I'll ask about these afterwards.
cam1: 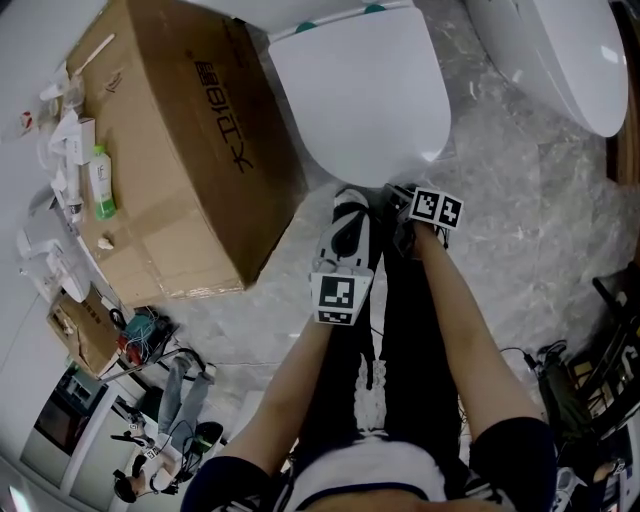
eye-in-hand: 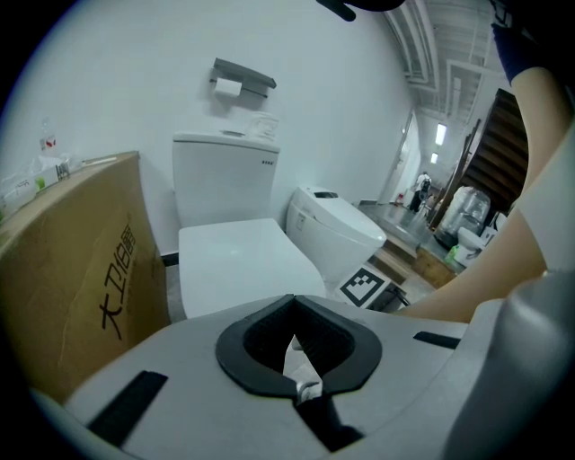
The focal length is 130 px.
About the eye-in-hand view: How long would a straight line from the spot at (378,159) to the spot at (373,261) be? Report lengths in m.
1.408
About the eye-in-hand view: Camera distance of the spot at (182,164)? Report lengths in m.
0.307
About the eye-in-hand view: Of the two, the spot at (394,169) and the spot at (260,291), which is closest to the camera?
spot at (260,291)
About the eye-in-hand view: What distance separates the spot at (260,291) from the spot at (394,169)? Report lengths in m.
3.165
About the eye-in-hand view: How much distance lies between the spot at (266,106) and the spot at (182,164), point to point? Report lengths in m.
0.545
